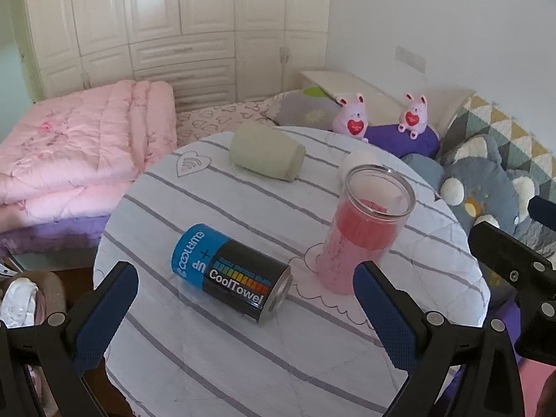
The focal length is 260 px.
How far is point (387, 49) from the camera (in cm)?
126.2
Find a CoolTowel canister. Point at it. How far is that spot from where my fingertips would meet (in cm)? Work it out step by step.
Where the fingertips would meet: at (242, 256), depth ≈ 13.1 cm
CoolTowel canister: at (245, 279), depth ≈ 22.1 cm
Forward = object depth − fingertip depth = 22.1 − 13.1 = 9.0 cm
Right of the fingertips ≈ 0.2 cm
Down from the fingertips ≈ 4.6 cm
Total distance = √(forward² + right² + down²) = √(9.0² + 0.2² + 4.6²) = 10.1 cm
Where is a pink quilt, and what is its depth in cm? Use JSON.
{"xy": [76, 151], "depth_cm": 79.4}
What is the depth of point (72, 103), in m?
1.16
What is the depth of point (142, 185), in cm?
40.6
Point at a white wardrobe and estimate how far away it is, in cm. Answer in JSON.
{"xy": [212, 4], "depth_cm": 153.8}
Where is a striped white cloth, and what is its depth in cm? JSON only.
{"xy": [297, 386], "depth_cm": 18.8}
